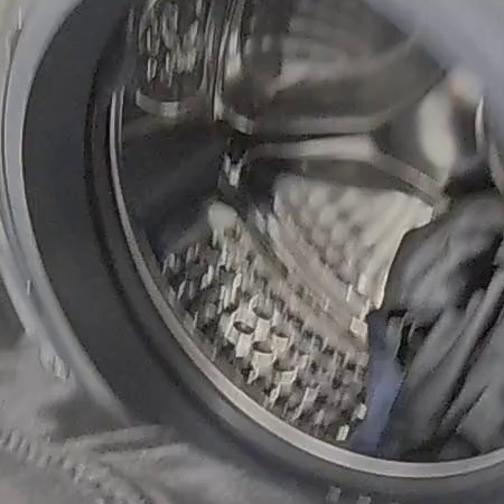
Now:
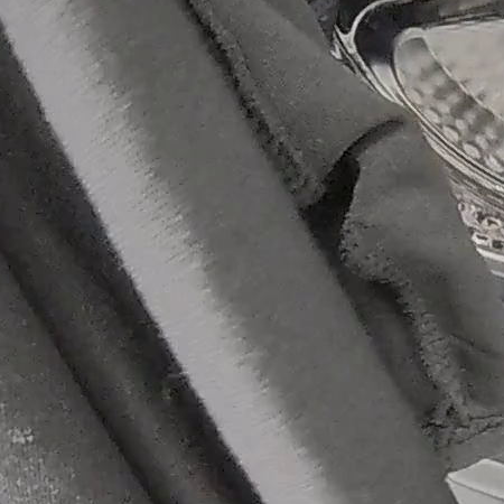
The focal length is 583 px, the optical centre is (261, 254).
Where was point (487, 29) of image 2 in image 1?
[351, 191]
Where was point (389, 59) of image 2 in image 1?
[268, 196]
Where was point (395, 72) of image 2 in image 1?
[275, 205]
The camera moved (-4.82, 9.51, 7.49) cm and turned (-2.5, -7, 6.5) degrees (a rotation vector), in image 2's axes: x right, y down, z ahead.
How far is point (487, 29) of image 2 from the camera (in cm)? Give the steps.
In image 1: (351, 191)
Lens distortion: too large to triangulate
Estimated depth ≈ 45.0 cm
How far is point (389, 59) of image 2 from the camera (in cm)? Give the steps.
In image 1: (268, 196)
Lens distortion: too large to triangulate
Estimated depth ≈ 53.3 cm
